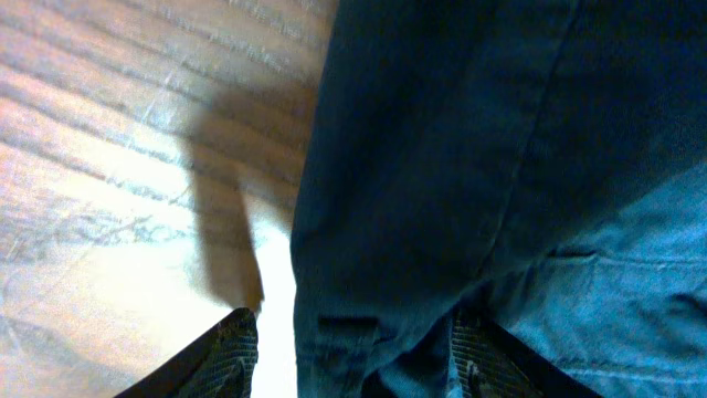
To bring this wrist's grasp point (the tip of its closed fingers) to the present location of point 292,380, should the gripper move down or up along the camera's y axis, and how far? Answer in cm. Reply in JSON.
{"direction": "down", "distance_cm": 2.3}

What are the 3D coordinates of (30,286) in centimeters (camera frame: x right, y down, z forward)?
(-8.2, 2.2, 9.0)

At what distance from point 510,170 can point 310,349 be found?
64mm

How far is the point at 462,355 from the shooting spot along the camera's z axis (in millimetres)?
90

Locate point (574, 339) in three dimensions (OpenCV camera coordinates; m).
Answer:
(0.060, 0.039, 0.098)

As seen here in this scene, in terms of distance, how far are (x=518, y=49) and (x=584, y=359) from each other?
8.6 cm

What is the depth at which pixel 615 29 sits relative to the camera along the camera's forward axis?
7.4cm

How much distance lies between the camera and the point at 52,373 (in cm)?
10.0

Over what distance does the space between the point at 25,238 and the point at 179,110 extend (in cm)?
5.0

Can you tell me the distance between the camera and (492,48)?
0.244 feet

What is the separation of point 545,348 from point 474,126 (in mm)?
67

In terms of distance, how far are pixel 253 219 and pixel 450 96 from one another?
0.181 feet

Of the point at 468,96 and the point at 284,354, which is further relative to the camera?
the point at 284,354

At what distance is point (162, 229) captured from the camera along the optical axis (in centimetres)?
8.8

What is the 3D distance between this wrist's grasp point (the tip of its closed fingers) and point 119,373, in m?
0.070

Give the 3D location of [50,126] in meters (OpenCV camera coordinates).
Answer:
(-0.066, -0.016, 0.077)

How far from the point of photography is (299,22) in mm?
75

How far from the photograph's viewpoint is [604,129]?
81 millimetres

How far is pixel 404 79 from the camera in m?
0.077

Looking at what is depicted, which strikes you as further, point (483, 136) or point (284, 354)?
point (284, 354)

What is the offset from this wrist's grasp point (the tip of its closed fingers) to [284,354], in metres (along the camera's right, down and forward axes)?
(-0.021, 0.013, 0.012)

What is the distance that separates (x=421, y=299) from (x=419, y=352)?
2.0 centimetres

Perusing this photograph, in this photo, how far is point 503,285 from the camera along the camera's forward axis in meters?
0.091

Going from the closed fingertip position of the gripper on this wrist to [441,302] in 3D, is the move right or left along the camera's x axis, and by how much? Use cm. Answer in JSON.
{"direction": "right", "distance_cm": 2.1}

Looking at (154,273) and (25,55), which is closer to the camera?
(25,55)
